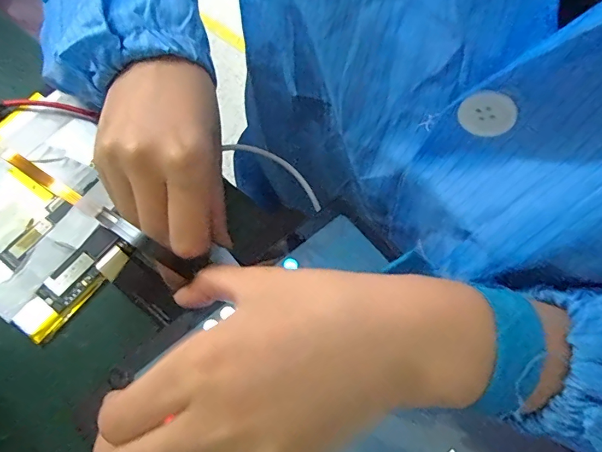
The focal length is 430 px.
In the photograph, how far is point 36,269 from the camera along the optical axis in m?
0.22

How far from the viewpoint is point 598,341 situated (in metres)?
0.16

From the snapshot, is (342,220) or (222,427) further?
(342,220)

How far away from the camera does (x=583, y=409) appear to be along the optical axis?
16.3cm

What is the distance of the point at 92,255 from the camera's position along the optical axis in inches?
8.99

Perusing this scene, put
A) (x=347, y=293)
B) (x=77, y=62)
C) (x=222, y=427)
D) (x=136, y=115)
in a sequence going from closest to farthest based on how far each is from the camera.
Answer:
(x=222, y=427), (x=347, y=293), (x=136, y=115), (x=77, y=62)

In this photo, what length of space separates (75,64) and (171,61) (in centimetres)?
5.2

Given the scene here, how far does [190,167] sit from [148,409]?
95mm

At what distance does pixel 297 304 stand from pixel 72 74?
0.17 m

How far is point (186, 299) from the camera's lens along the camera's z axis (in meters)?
0.20

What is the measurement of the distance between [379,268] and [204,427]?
116 millimetres

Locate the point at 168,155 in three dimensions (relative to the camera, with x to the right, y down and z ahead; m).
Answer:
(-0.056, -0.030, 0.175)

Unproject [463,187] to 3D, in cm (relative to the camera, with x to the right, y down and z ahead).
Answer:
(6.9, -1.6, 18.8)

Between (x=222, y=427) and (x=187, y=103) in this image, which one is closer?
(x=222, y=427)

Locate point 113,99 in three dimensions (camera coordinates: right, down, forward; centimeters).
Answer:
(-9.1, -6.2, 20.0)

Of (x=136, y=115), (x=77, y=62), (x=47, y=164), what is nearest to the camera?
(x=136, y=115)

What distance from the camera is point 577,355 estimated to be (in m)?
0.16

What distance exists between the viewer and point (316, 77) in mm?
227

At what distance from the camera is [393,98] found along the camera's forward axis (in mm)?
199

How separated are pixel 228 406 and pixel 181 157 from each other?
0.328 ft

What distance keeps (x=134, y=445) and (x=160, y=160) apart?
0.354 ft

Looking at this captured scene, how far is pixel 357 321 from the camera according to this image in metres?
0.15
